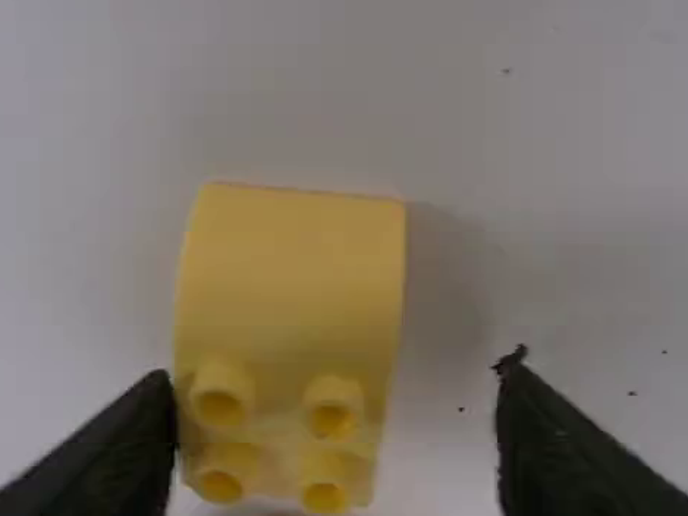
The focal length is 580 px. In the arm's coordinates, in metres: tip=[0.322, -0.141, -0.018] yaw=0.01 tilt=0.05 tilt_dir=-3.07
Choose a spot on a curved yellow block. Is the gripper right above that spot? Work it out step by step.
Curved yellow block: pixel (294, 273)
Going straight down, the gripper lands at: (336, 397)
Gap right in the picture ≈ -0.006 m
Gap up in the picture ≈ 0.027 m
Picture right, in the arm's axes = (cos(yaw), sin(yaw)) = (cos(0.01), sin(0.01)) = (1.000, 0.010)
Picture up, in the arm's axes = (-sin(yaw), cos(yaw)) = (-0.010, 1.000)
Move = gap right × picture right + gap up × picture up = -0.006 × (1.000, 0.010) + 0.027 × (-0.010, 1.000) = (-0.006, 0.027) m
New position = tip + move = (0.322, -0.141) + (-0.006, 0.027) = (0.316, -0.114) m
Distance to move = √((-0.006)² + 0.027²) = 0.028 m
Lined up (within 0.02 m)? 0.028 ≥ 0.02, so no
